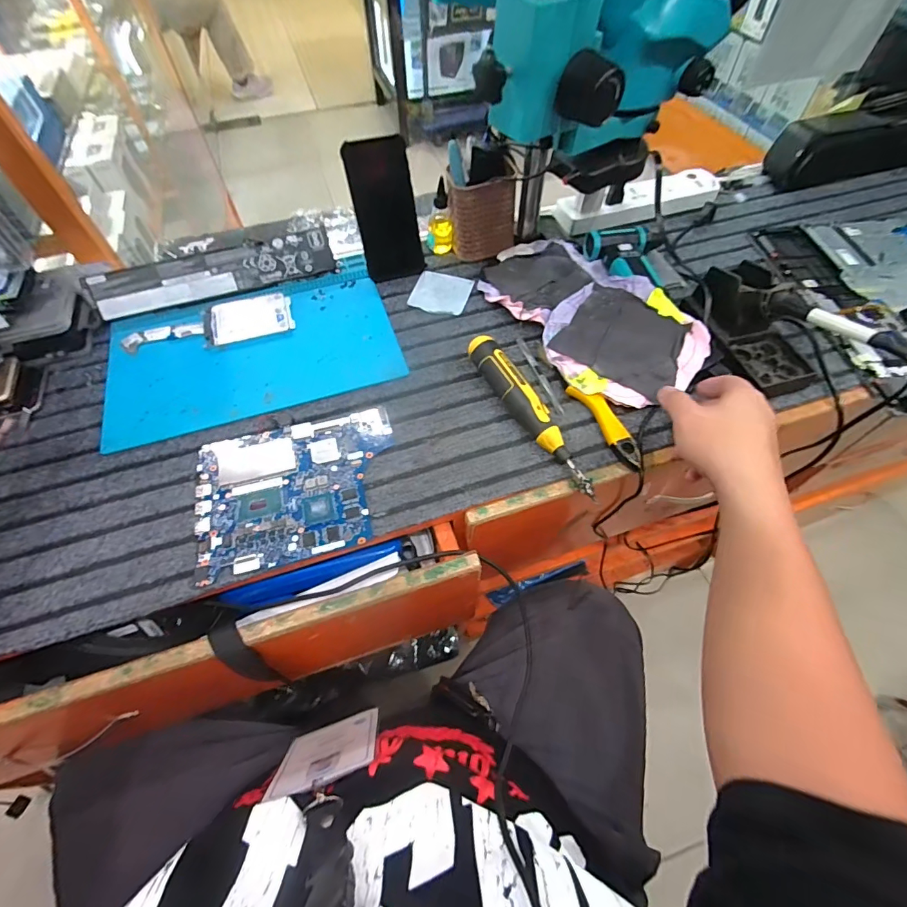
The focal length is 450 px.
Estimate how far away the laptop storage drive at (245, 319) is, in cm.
58.6
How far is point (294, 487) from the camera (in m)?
0.458
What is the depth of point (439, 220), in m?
0.625
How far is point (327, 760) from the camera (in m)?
0.415
